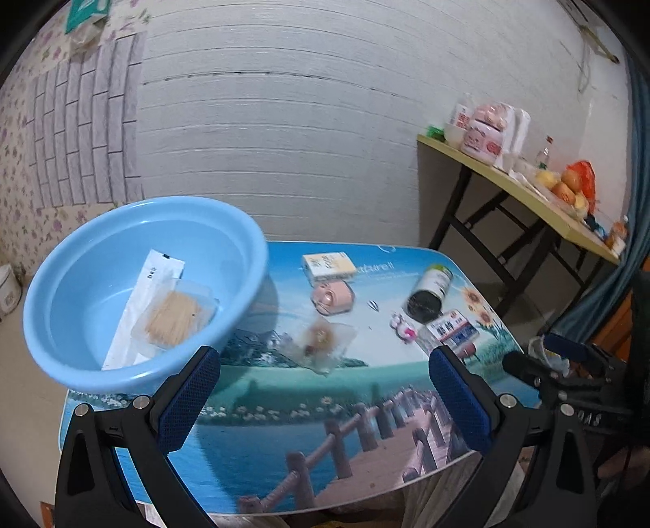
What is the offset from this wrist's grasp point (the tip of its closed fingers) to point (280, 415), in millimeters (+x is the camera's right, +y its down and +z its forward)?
(-38, 85, 57)

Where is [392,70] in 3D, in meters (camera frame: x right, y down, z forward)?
(0.204, -0.613, 0.541)

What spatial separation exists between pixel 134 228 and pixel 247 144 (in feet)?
1.672

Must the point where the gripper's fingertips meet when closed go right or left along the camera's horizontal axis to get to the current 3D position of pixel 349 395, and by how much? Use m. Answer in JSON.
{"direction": "right", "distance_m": 0.024}

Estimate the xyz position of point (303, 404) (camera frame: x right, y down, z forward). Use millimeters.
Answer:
(-19, 114, 200)

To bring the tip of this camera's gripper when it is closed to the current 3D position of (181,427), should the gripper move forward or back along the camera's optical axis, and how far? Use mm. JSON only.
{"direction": "back", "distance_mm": 67}

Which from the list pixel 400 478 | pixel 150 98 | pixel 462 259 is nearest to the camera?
pixel 400 478

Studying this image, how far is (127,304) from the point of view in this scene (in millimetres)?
209

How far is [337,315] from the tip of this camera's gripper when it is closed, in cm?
16.5

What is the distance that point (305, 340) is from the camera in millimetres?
256

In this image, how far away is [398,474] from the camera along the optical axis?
154 millimetres

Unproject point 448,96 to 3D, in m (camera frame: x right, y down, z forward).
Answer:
(0.416, -0.603, 0.601)

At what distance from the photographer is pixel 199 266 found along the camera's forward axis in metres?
0.288

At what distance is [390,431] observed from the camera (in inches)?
7.42

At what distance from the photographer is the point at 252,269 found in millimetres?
182

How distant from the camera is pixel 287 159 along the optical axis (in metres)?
0.696

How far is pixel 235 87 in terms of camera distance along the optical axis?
0.516 metres

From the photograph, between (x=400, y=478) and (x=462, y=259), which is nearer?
(x=400, y=478)

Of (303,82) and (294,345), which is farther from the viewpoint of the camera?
(303,82)

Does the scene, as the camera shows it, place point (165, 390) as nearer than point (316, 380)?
Yes

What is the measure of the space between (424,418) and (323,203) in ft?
2.407

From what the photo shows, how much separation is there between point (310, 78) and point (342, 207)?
1.474 ft

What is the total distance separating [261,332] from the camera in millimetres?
255

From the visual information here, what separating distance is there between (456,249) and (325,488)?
45.97 inches

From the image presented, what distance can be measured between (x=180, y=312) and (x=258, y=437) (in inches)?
5.83

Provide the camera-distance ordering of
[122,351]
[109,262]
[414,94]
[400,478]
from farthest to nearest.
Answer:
[414,94] → [109,262] → [122,351] → [400,478]

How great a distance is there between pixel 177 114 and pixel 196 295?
0.619m
